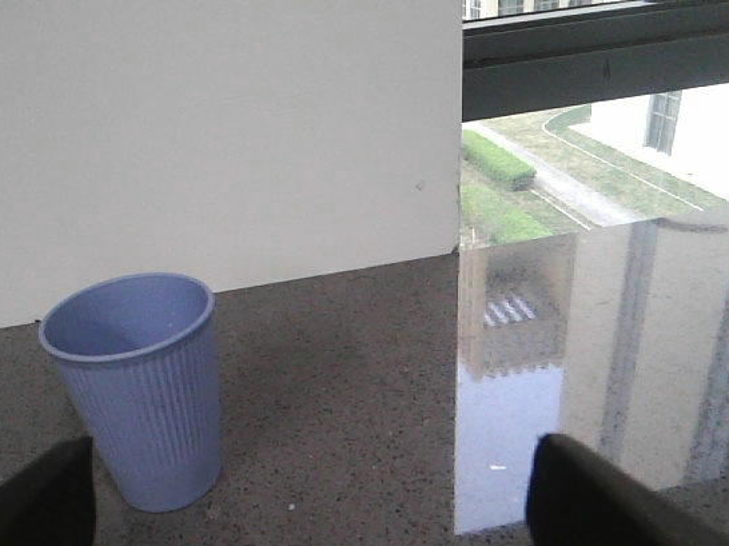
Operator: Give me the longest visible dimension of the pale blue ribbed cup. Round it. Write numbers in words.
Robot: Twelve centimetres.
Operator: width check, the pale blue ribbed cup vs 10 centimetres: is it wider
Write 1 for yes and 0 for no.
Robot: 0
